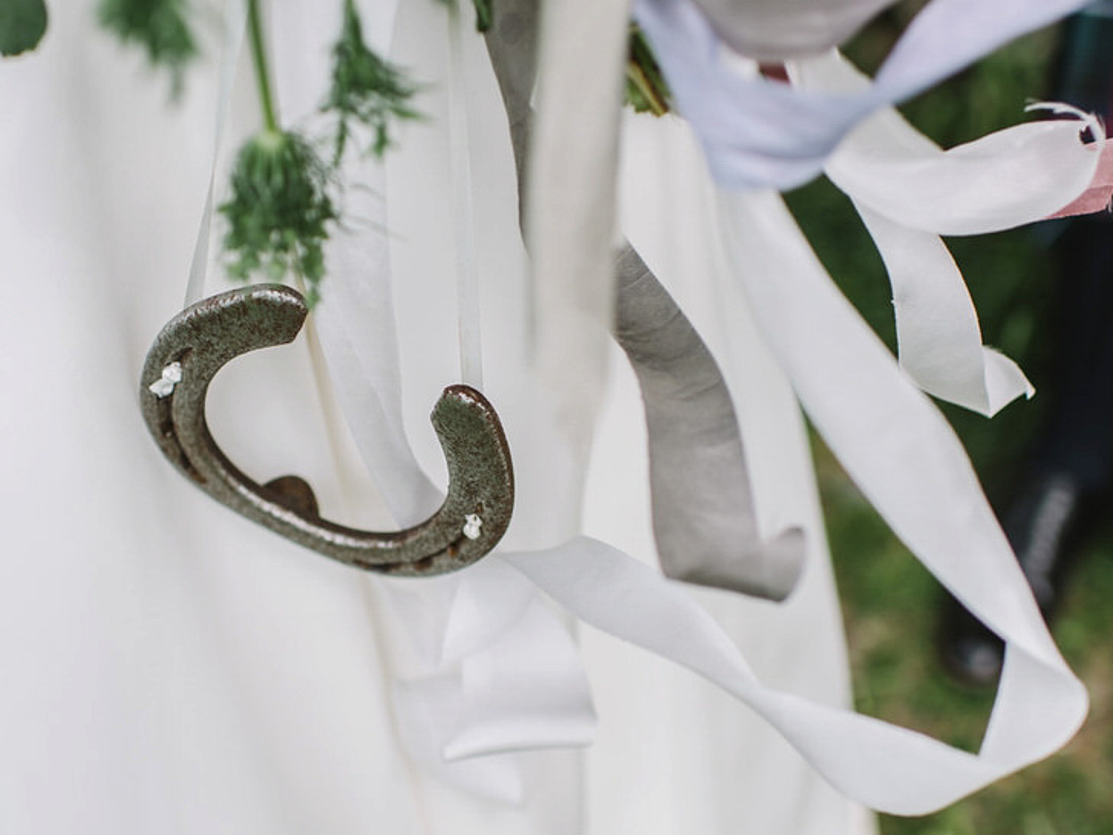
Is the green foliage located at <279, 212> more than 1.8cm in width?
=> Yes
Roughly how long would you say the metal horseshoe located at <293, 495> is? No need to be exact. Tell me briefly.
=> Somewhere around 14cm.
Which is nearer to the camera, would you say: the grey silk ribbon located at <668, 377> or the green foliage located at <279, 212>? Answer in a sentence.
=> The green foliage is in front.
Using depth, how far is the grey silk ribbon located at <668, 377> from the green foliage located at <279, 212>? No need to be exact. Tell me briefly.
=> Straight line: 16cm.
